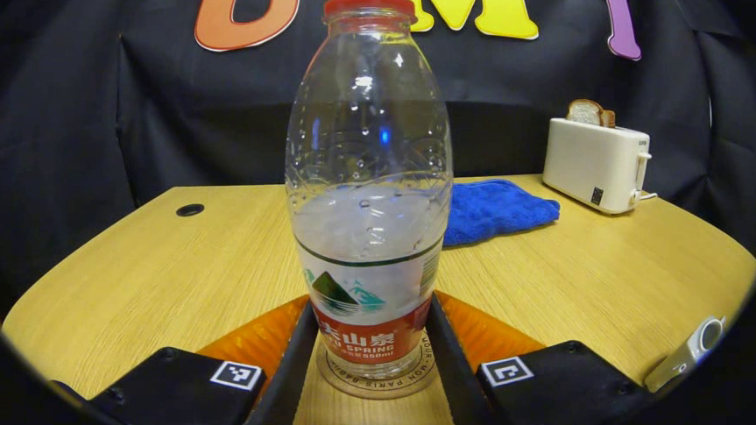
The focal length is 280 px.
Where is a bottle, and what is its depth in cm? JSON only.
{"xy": [370, 172], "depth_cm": 8.2}
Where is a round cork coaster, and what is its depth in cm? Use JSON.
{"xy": [370, 389], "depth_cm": 12.5}
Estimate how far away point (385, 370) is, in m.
0.125
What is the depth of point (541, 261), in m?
0.250
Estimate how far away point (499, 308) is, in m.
0.191
